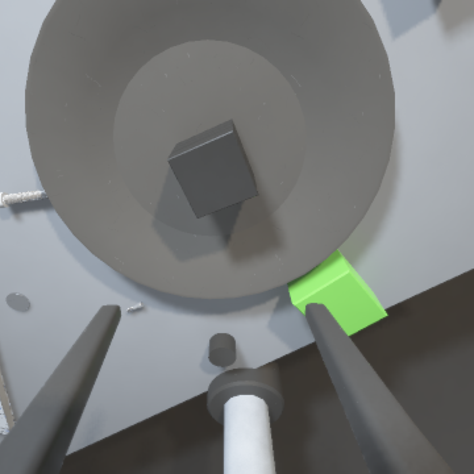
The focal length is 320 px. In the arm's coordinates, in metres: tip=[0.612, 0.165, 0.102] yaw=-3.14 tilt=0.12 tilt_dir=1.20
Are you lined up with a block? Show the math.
Block: at (213, 170)
Where the gripper would land: (219, 197)
Gap right in the picture ≈ -0.003 m
Gap up in the picture ≈ 0.019 m
Picture right, in the arm's axes = (cos(yaw), sin(yaw)) = (cos(-3.14), sin(-3.14)) = (-1.000, -0.002)
Picture up, in the arm's axes = (-sin(yaw), cos(yaw)) = (0.002, -1.000)
Move = gap right * picture right + gap up * picture up = -0.003 * (-1.000, -0.002) + 0.019 * (0.002, -1.000) = (0.003, -0.019) m
New position = tip + move = (0.612, 0.165) + (0.003, -0.019) = (0.615, 0.146) m
Length of the move = sqrt(0.003^2 + (-0.019)^2) = 0.019 m
Lined up (within 0.02 m)? 0.019 < 0.02, so yes
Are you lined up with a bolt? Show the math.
Bolt: at (19, 198)
Where the gripper would land: (219, 197)
Gap right in the picture ≈ -0.165 m
Gap up in the picture ≈ -0.019 m
Picture right, in the arm's axes = (cos(yaw), sin(yaw)) = (cos(-3.14), sin(-3.14)) = (-1.000, -0.002)
Picture up, in the arm's axes = (-sin(yaw), cos(yaw)) = (0.002, -1.000)
Move = gap right * picture right + gap up * picture up = -0.165 * (-1.000, -0.002) + (-0.019) * (0.002, -1.000) = (0.165, 0.019) m
New position = tip + move = (0.612, 0.165) + (0.165, 0.019) = (0.777, 0.184) m
Length of the move = sqrt(0.165^2 + 0.019^2) = 0.166 m
Lined up (within 0.02 m)? 0.166 >= 0.02, so no
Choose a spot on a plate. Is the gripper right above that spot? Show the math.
Plate: at (187, 86)
Where the gripper would land: (219, 197)
Gap right in the picture ≈ -0.024 m
Gap up in the picture ≈ 0.065 m
Picture right, in the arm's axes = (cos(yaw), sin(yaw)) = (cos(-3.14), sin(-3.14)) = (-1.000, -0.002)
Picture up, in the arm's axes = (-sin(yaw), cos(yaw)) = (0.002, -1.000)
Move = gap right * picture right + gap up * picture up = -0.024 * (-1.000, -0.002) + 0.065 * (0.002, -1.000) = (0.024, -0.065) m
New position = tip + move = (0.612, 0.165) + (0.024, -0.065) = (0.636, 0.100) m
Length of the move = sqrt(0.024^2 + (-0.065)^2) = 0.069 m
Lined up (within 0.02 m)? 0.069 >= 0.02, so no
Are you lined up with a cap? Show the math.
Cap: at (221, 349)
Where the gripper would land: (219, 197)
Gap right in the picture ≈ 0.004 m
Gap up in the picture ≈ -0.175 m
Picture right, in the arm's axes = (cos(yaw), sin(yaw)) = (cos(-3.14), sin(-3.14)) = (-1.000, -0.002)
Picture up, in the arm's axes = (-sin(yaw), cos(yaw)) = (0.002, -1.000)
Move = gap right * picture right + gap up * picture up = 0.004 * (-1.000, -0.002) + (-0.175) * (0.002, -1.000) = (-0.004, 0.175) m
New position = tip + move = (0.612, 0.165) + (-0.004, 0.175) = (0.608, 0.340) m
Length of the move = sqrt((-0.004)^2 + 0.175^2) = 0.175 m
Lined up (within 0.02 m)? 0.175 >= 0.02, so no
